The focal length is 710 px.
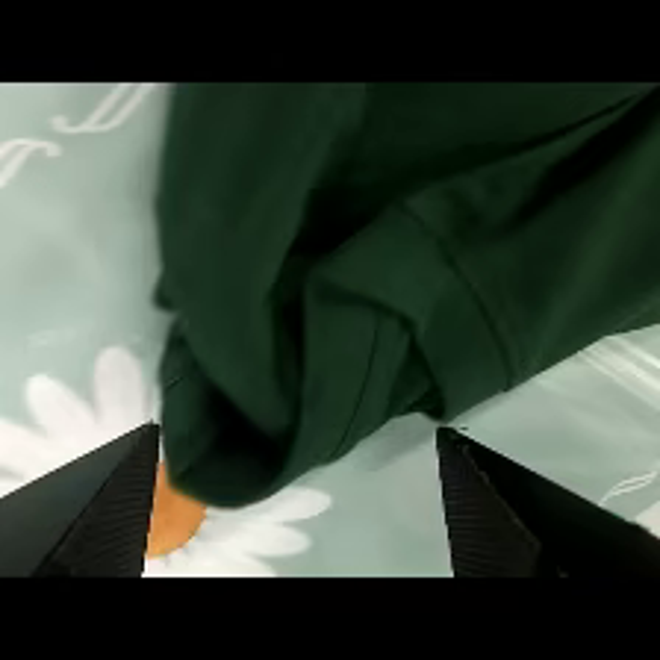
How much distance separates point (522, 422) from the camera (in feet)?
0.861

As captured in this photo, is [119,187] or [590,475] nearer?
[119,187]

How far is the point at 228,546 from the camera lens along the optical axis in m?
0.248

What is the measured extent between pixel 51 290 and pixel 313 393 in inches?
3.16

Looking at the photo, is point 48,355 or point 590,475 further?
point 590,475

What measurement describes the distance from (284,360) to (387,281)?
0.127 ft

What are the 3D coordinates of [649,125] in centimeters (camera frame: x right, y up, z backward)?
(10.3, 6.5, -21.3)

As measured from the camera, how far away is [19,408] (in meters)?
0.206

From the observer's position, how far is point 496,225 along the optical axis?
0.701 ft

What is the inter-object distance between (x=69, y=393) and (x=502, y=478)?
147 millimetres

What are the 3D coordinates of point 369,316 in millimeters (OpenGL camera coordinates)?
(19, 7, -212)

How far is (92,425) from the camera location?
0.215 meters

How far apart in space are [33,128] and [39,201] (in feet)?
0.061

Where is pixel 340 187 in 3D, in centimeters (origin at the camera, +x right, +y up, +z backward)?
(0.9, 4.5, -20.4)

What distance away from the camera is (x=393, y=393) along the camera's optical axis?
0.224m

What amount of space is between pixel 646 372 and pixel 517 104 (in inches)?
4.87

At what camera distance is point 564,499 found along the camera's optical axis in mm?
92

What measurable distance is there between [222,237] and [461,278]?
0.238ft

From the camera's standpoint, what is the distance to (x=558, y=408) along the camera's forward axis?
26.5 centimetres

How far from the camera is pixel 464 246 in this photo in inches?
8.34

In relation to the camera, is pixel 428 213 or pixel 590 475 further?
pixel 590 475
